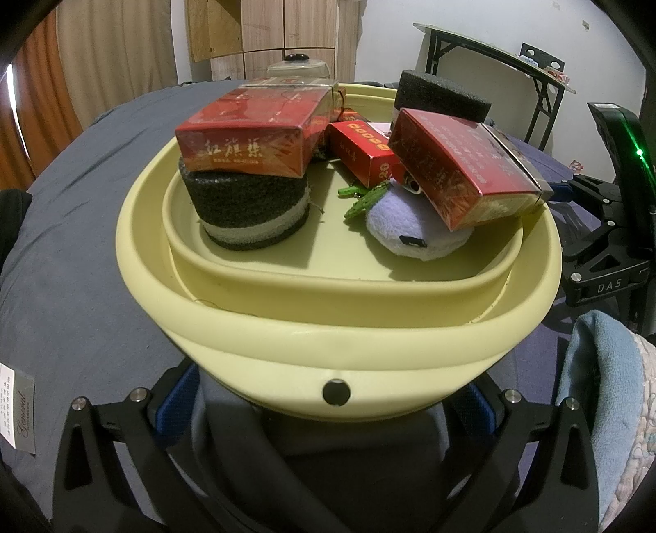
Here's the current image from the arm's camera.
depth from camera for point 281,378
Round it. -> About 6 cm from the camera.
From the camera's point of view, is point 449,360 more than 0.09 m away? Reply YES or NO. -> NO
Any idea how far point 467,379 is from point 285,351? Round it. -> Estimated: 5 cm.
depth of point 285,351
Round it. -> Depth: 6 cm.
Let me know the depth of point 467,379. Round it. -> The camera is 6 cm from point 467,379.
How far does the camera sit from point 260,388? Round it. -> The depth is 6 cm.
